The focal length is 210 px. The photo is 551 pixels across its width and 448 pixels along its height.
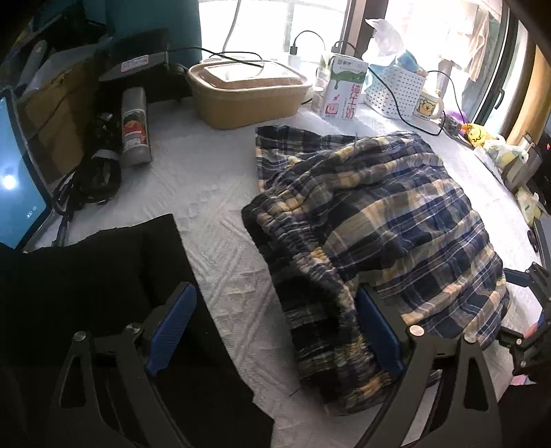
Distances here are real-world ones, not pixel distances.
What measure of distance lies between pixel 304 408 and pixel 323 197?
124 mm

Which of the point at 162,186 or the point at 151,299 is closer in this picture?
the point at 151,299

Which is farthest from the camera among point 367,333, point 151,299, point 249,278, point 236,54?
point 236,54

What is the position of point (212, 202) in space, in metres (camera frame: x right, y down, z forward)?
(-0.050, -0.021, 0.170)

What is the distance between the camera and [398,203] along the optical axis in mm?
114

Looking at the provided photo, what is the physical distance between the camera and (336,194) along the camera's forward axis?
11.3 centimetres

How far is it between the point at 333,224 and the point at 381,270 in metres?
0.037

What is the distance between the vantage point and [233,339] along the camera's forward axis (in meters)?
0.112

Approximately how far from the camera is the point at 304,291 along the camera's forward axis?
99 mm

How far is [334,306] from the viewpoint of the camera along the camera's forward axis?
0.089m

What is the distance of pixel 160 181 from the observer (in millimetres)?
178

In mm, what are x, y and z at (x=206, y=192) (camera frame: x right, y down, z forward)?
(-57, -30, 175)

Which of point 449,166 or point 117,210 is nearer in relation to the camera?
point 117,210

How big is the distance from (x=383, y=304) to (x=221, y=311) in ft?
0.303

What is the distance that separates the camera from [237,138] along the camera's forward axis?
0.745ft

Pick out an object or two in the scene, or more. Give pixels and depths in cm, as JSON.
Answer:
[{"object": "plaid pants", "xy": [372, 220], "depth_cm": 10.3}]

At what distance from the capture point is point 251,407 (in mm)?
85

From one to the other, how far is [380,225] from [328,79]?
0.243m
